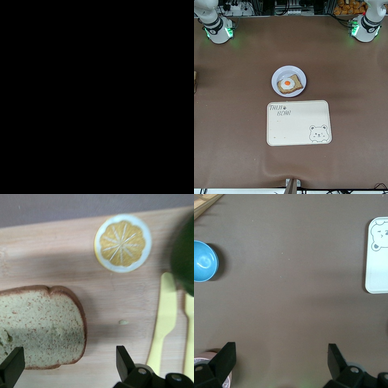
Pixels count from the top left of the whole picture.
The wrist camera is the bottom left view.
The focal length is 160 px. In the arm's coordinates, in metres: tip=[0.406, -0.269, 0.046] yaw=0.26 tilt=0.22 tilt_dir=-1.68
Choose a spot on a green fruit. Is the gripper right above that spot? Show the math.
Green fruit: at (193, 254)
Going straight down, the gripper lands at: (73, 334)
Error right in the image ≈ 0.099 m
Error up in the image ≈ 0.098 m
Image right, in the arm's axes = (cos(yaw), sin(yaw)) = (cos(0.26), sin(0.26)) = (0.966, 0.257)
Image up, in the arm's axes = (-sin(yaw), cos(yaw)) = (-0.257, 0.966)
Move = error right × image right + error up × image up = 0.099 × (0.966, 0.257) + 0.098 × (-0.257, 0.966) = (0.070, 0.120) m
Goal = tip + move = (0.406, -0.269) + (0.070, 0.120) = (0.476, -0.149) m
Length of the move = √(0.070² + 0.120²) = 0.139 m
Lined up (within 0.02 m)? 0.139 ≥ 0.02, so no
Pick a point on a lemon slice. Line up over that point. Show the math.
Lemon slice: at (123, 242)
Going straight down, the gripper lands at: (73, 334)
Error right in the image ≈ 0.054 m
Error up in the image ≈ 0.106 m
Image right, in the arm's axes = (cos(yaw), sin(yaw)) = (cos(0.26), sin(0.26)) = (0.966, 0.257)
Image up, in the arm's axes = (-sin(yaw), cos(yaw)) = (-0.257, 0.966)
Move = error right × image right + error up × image up = 0.054 × (0.966, 0.257) + 0.106 × (-0.257, 0.966) = (0.025, 0.116) m
Goal = tip + move = (0.406, -0.269) + (0.025, 0.116) = (0.431, -0.153) m
Length of the move = √(0.025² + 0.116²) = 0.119 m
Lined up already (within 0.02 m)? 0.119 ≥ 0.02, so no
